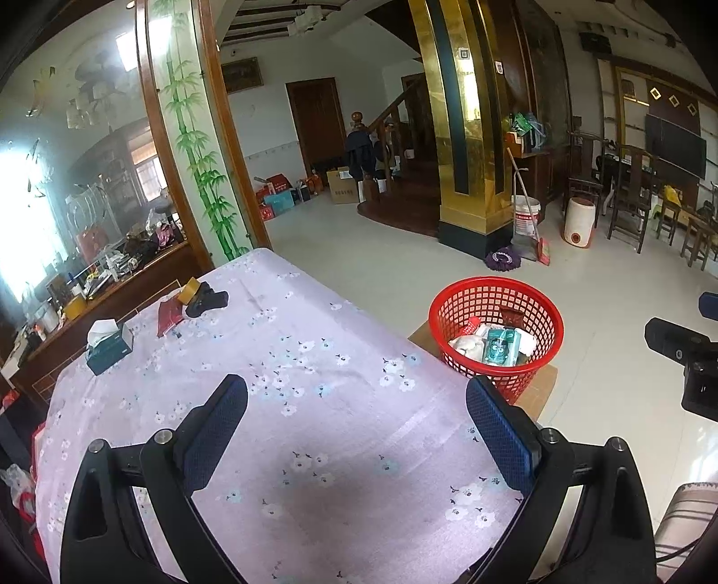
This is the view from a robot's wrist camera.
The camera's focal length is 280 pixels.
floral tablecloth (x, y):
(287, 382)
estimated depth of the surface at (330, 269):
88.6 inches.
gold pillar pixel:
(467, 134)
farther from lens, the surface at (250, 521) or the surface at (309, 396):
The surface at (309, 396).
